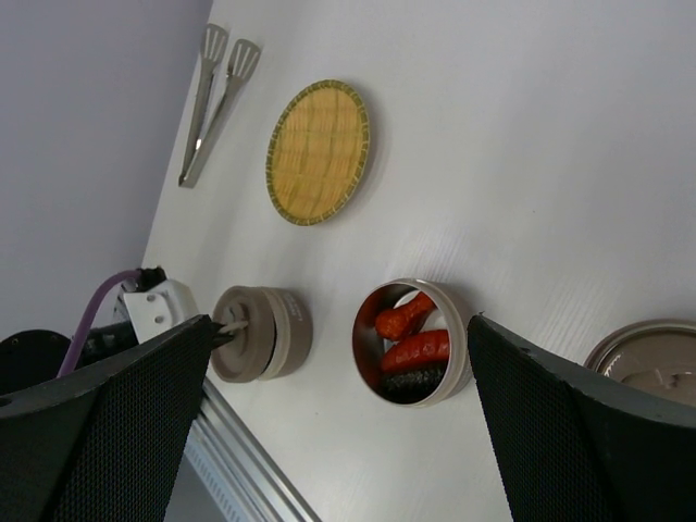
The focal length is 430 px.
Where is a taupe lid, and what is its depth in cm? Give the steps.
Pixel: (240, 359)
Edge pixels: (242, 382), (244, 287)
Apparent size = sqrt((244 - 242)**2 + (382 - 287)**2) = 95 px
Physical size ~ 11.1 cm
Distance = focal length * physical size / apparent size = 430 * 11.1 / 95 = 50.2 cm
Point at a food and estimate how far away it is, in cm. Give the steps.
Pixel: (399, 321)
Edge pixels: (400, 307), (412, 331)
Apparent size = sqrt((412 - 400)**2 + (331 - 307)**2) = 27 px
Physical size ~ 2.6 cm
Distance = focal length * physical size / apparent size = 430 * 2.6 / 27 = 41.4 cm
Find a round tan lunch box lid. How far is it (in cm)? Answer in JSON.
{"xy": [648, 356], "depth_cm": 29.3}
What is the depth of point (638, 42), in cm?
31.8
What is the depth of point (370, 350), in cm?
42.2
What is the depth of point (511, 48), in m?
0.385
